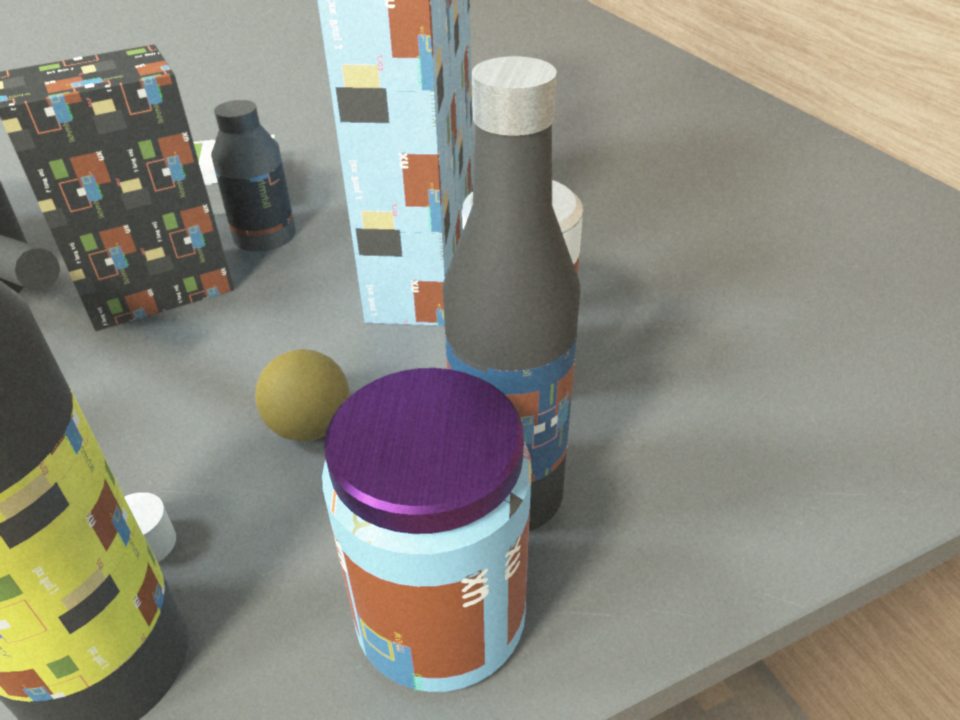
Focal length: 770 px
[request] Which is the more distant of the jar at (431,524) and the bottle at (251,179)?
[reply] the bottle
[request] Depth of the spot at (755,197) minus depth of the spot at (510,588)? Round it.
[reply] 35 centimetres
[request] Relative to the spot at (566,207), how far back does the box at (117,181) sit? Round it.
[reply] 7 centimetres
